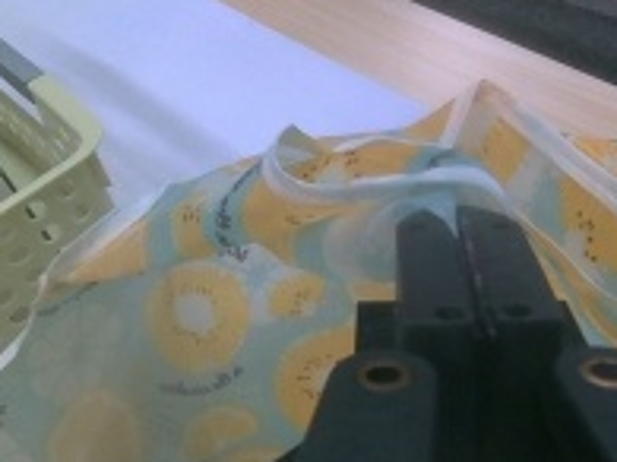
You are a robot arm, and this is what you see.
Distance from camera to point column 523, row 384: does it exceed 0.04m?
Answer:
yes
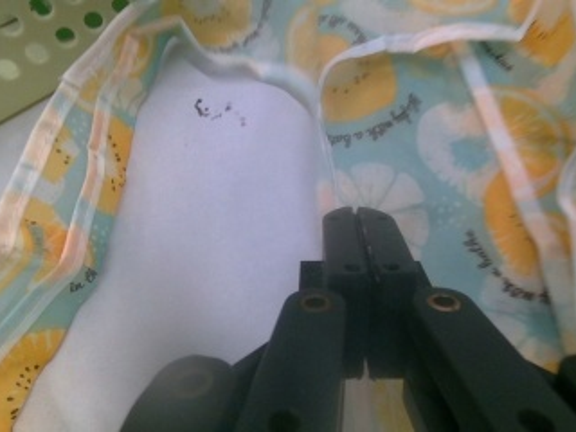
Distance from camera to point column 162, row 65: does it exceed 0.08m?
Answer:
yes
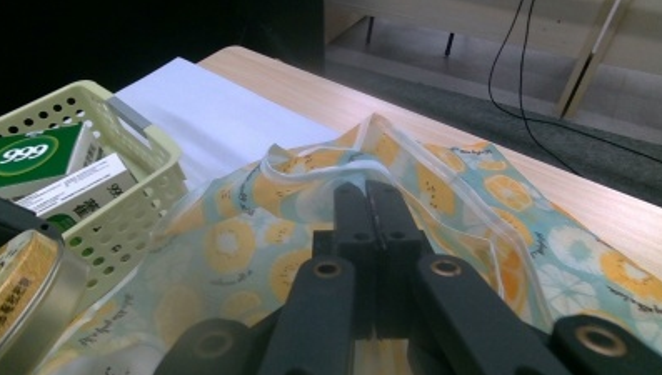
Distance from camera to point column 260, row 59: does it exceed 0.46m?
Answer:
yes
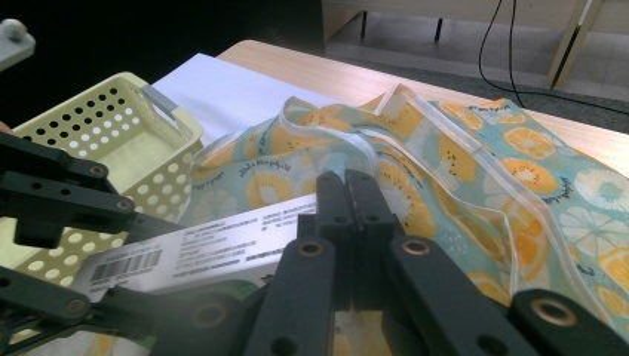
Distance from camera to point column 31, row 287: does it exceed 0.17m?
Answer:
no
